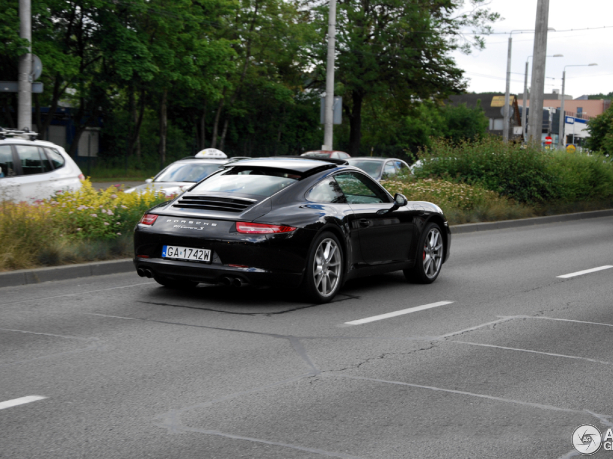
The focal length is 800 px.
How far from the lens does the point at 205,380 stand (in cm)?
513

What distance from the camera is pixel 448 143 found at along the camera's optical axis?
2195 cm

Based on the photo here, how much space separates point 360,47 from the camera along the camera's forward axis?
4334cm

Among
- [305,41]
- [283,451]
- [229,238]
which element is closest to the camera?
[283,451]

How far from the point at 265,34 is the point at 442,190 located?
25.7 meters

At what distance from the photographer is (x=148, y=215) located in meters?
8.03

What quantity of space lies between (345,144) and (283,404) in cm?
5052

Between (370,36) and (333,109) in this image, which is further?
(370,36)

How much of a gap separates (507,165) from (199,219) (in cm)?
1460

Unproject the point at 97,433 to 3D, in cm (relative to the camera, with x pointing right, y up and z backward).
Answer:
(-105, -103, -406)

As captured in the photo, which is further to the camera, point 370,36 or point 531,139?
point 370,36

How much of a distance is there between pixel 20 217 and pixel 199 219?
3.26m

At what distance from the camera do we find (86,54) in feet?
113

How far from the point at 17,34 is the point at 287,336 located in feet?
74.5

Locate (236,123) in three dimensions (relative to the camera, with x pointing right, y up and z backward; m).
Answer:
(-4.11, 6.22, -47.25)

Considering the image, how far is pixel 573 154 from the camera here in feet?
80.3

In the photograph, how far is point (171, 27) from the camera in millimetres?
34725

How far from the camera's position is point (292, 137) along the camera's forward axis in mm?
50751

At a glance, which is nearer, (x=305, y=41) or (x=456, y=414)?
(x=456, y=414)

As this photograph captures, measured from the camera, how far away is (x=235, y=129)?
47192mm

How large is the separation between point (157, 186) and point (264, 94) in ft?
108

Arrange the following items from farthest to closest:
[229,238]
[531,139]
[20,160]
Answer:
[531,139] > [20,160] > [229,238]

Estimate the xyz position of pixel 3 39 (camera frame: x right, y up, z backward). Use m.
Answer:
(-10.37, 6.50, -27.45)
